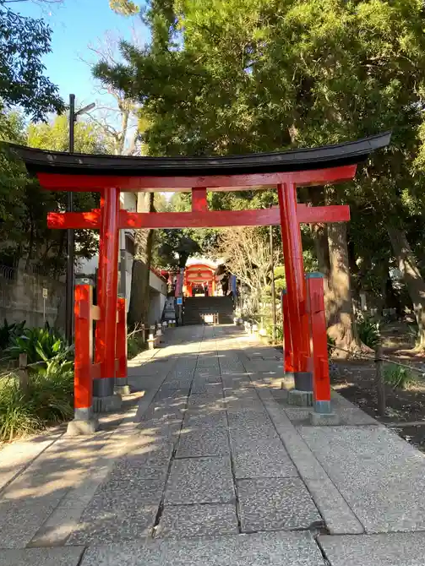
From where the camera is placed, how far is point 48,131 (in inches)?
945

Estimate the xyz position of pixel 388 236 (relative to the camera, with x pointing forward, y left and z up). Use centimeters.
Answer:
(1737, -675, 180)

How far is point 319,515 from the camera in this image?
3.50 meters

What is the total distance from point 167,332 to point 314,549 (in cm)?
2358

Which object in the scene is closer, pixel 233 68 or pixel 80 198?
pixel 233 68

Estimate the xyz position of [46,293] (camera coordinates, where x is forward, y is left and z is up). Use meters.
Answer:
(13.10, 4.82, -0.31)

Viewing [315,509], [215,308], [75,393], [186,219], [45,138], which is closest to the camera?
[315,509]

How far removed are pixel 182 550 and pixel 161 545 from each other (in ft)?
0.55

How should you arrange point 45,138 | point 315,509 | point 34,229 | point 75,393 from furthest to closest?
point 45,138 > point 34,229 > point 75,393 > point 315,509

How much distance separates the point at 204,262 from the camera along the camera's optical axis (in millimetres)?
48938

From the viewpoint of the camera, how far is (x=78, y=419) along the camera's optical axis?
240 inches

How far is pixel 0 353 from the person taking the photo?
11946mm

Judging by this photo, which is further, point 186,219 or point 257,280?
point 257,280

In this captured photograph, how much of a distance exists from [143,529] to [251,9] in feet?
36.7

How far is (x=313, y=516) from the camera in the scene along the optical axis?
3.50m

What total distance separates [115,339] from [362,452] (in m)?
4.66

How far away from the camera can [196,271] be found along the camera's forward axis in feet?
161

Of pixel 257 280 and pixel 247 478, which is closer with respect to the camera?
pixel 247 478

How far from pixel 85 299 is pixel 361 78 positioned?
9.87 m

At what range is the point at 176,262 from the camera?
42413 millimetres

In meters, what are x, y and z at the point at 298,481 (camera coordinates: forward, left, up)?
(4.21, -0.81, -1.86)

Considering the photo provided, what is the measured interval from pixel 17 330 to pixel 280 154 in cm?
836

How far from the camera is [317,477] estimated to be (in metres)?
4.29
